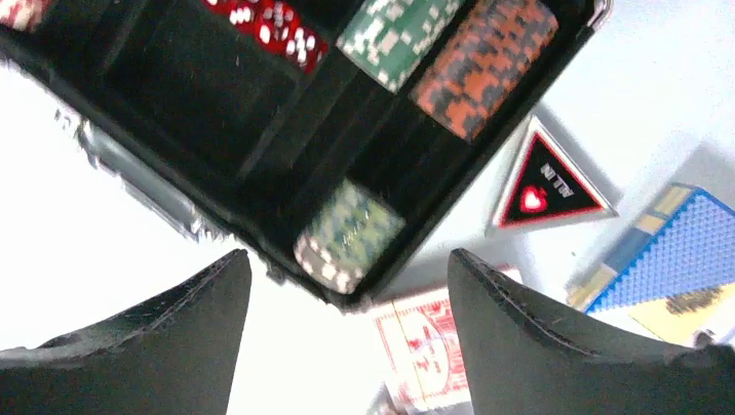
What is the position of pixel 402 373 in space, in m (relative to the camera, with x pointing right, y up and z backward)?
(0.020, -0.095, -0.256)

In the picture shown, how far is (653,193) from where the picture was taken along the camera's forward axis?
0.25 m

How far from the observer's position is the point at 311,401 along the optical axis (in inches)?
11.34

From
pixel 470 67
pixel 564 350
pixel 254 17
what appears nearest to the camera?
pixel 564 350

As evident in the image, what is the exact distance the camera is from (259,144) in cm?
23.7

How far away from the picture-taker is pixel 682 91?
23.6 centimetres

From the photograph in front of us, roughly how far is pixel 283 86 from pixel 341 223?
3.42 inches

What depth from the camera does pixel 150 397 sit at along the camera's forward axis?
0.246 feet

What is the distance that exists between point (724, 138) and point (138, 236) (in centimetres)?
34.5

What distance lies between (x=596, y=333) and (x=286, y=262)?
175 mm

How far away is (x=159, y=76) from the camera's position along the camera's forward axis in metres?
0.25

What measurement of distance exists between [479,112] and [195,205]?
0.15 meters

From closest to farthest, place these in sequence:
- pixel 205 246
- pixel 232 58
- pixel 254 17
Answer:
pixel 254 17, pixel 232 58, pixel 205 246

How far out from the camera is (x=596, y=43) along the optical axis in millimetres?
237

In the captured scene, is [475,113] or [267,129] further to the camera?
[267,129]

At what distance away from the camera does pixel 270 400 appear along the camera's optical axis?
0.955ft

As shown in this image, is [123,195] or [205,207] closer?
[205,207]

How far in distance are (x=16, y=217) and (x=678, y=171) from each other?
16.15 inches

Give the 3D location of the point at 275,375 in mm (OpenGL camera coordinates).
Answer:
(-60, -110, -288)

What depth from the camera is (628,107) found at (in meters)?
0.24

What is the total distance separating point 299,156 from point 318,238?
0.165 ft

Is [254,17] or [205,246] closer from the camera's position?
[254,17]

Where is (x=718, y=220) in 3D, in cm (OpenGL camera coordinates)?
(17.4, -0.7, -22.5)
